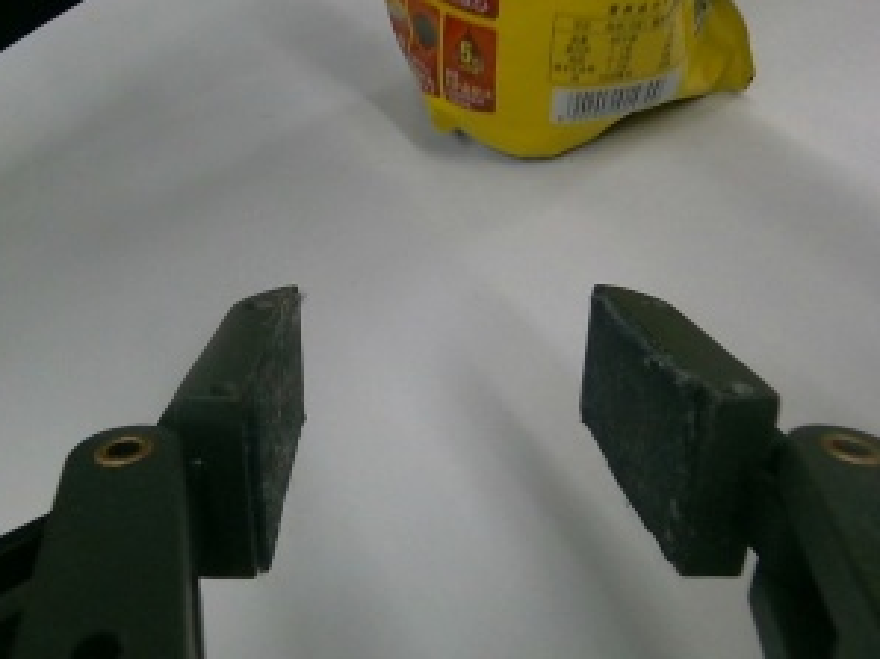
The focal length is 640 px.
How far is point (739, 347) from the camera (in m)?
0.144
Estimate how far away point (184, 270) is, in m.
0.213
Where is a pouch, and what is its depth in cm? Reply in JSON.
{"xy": [568, 39], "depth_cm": 15.1}
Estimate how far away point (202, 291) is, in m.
0.205
